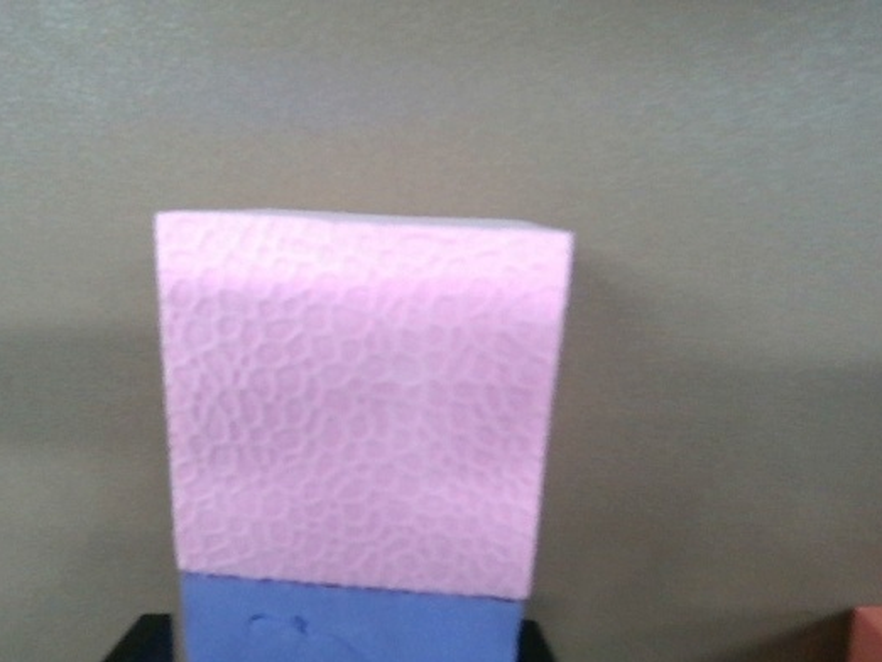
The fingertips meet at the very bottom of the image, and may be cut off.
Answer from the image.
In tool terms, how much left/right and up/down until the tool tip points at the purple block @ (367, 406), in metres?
0.008 meters right, 0.068 meters up
